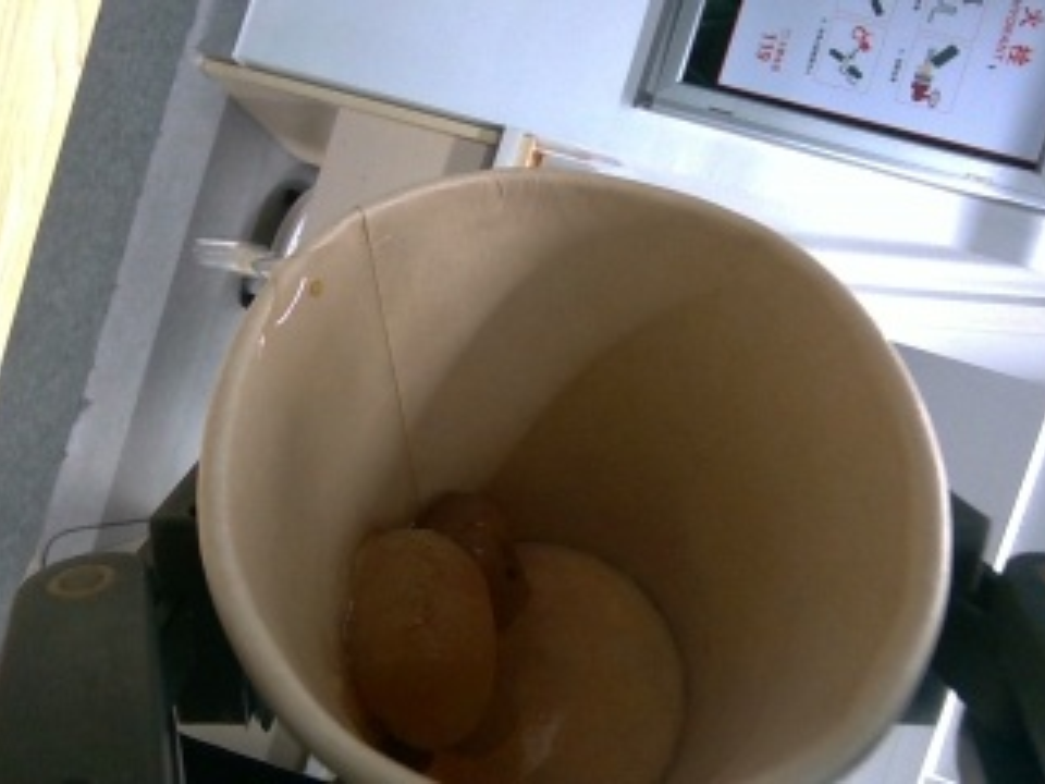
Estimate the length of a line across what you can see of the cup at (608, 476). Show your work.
True size ≈ 7.3 cm
Edges: (200, 476), (942, 476)
Apparent size = 942 - 200 = 742 px
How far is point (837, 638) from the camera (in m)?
0.075
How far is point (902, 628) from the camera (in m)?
0.063
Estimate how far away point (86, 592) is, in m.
0.065
